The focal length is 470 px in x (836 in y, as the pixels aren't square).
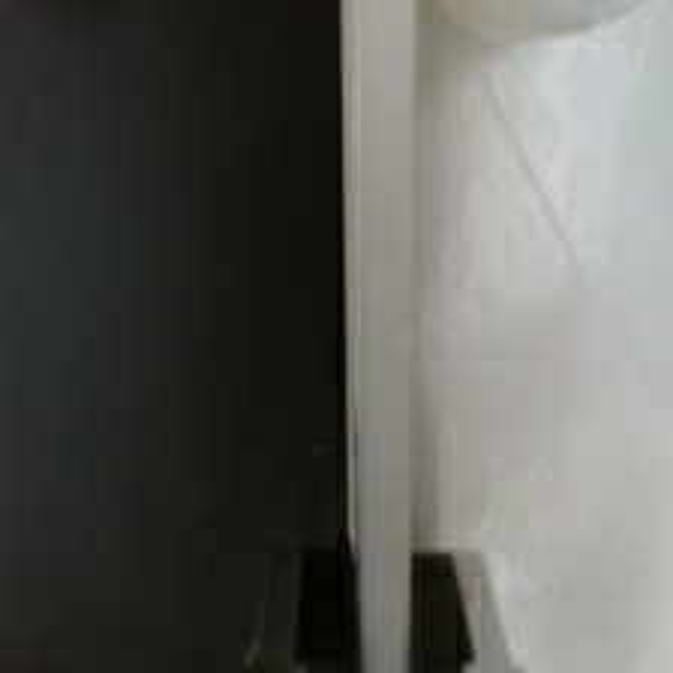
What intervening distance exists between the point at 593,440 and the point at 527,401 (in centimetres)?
2.0

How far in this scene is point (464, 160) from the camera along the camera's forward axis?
5.01 inches

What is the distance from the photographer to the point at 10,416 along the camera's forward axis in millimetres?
160

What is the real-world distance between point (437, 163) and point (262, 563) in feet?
0.314

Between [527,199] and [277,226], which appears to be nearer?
[527,199]

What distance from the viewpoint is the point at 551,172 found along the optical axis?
0.127 meters

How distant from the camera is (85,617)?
0.169 meters

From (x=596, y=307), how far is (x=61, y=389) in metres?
0.166

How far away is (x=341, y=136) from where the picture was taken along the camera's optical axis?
0.146 metres

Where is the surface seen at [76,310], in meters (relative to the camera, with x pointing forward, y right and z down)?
(0.155, -0.086, -0.004)

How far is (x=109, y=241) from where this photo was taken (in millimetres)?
152

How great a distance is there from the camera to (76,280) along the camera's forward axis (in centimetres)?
15.4

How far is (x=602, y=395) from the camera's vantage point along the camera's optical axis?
0.134m

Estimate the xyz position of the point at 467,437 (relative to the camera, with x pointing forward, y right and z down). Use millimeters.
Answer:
(136, 36, 17)

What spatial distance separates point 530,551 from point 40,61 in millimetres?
169

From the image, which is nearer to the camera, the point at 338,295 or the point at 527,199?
the point at 527,199

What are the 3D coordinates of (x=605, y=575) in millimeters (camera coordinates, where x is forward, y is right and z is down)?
(139, 77, 40)

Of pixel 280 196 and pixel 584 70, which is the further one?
pixel 280 196

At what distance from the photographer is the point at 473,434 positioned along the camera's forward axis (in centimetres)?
13.6

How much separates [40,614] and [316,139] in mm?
136
